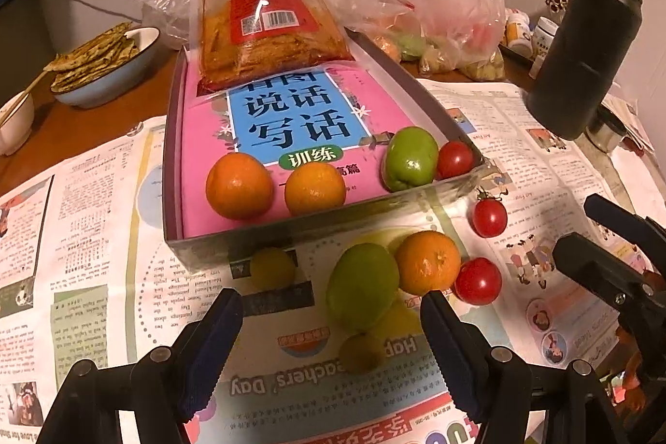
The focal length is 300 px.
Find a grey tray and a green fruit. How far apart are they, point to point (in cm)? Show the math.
Grey tray: pixel (322, 227), depth ≈ 18.3 cm
Green fruit: pixel (410, 157), depth ≈ 18.6 cm
Gap across the image ≈ 7.2 cm
Depth gap = 18.6 - 18.3 = 0.3 cm
Total distance = √(gap across the image² + depth gap²) = √(7.2² + 0.3²) = 7.2 cm
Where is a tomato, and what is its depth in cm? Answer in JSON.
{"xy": [454, 159], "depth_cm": 20.0}
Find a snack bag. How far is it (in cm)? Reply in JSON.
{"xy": [262, 9], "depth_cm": 24.8}
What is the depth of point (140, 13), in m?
0.806
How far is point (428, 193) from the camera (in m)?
0.193
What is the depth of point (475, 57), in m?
0.328
